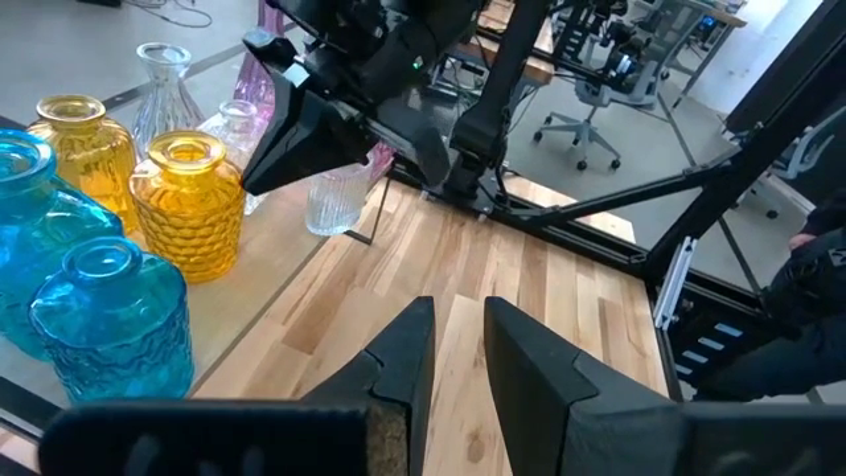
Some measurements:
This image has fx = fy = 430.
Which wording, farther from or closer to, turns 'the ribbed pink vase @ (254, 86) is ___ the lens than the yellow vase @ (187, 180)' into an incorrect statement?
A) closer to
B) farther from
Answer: A
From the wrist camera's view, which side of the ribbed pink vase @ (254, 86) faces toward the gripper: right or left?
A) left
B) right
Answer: B
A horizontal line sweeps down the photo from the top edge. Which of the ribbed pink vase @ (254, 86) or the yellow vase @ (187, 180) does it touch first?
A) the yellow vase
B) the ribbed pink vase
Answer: B
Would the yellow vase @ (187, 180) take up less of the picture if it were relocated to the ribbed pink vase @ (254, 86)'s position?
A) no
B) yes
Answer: B
